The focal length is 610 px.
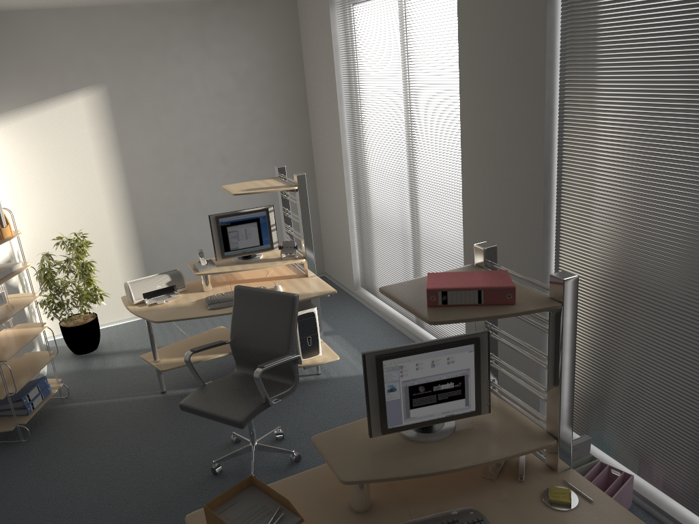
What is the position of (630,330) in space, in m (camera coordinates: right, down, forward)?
(1.46, 0.36, 3.14)

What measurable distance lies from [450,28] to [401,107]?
77 centimetres

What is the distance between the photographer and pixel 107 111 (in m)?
5.64

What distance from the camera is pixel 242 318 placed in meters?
3.85

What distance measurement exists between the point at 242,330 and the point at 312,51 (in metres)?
3.35

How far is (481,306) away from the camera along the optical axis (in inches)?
87.7

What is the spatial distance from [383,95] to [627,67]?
2.70 meters

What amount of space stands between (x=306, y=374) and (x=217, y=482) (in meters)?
1.33

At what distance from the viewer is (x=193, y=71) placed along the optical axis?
19.2 ft

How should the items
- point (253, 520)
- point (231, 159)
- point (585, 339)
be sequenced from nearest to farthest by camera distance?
point (253, 520) < point (585, 339) < point (231, 159)

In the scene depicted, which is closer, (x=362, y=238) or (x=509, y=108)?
(x=509, y=108)

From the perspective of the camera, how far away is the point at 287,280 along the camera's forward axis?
4831 millimetres

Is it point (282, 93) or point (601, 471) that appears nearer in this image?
point (601, 471)

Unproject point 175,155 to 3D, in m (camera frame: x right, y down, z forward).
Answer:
(-1.72, -1.05, 6.00)

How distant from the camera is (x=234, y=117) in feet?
20.2

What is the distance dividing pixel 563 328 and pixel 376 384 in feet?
2.40

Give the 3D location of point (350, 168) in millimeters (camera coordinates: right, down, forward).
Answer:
(10, -916, 5953)

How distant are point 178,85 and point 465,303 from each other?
4560 millimetres

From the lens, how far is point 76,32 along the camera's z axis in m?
5.37

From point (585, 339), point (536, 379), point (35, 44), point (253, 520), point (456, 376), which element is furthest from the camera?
point (35, 44)

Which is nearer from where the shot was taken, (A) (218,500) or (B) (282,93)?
(A) (218,500)

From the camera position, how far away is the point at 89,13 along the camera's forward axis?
17.6ft

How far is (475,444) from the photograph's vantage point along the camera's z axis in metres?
2.40
